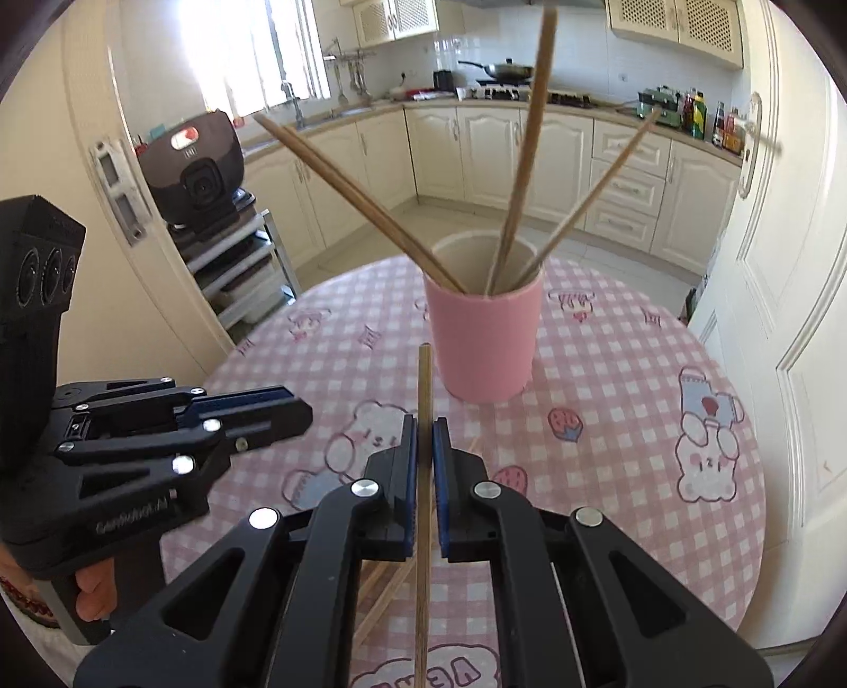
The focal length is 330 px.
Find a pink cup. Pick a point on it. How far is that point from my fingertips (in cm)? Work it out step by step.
Where the fingertips would meet: at (425, 434), depth ~ 12.9 cm
Pink cup: at (483, 337), depth ~ 20.1 cm
Forward = object depth - fingertip depth = 20.1 - 12.9 = 7.2 cm
Right of the fingertips ~ 3.7 cm
Down from the fingertips ~ -4.1 cm
Distance = sqrt(forward**2 + right**2 + down**2) = sqrt(7.2**2 + 3.7**2 + (-4.1)**2) = 9.1 cm
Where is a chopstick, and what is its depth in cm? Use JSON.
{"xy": [324, 168], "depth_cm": 12.9}
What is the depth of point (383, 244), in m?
1.87
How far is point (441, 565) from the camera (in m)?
0.17
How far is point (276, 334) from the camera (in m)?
0.35
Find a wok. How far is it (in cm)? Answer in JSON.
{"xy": [507, 72], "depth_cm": 136.6}
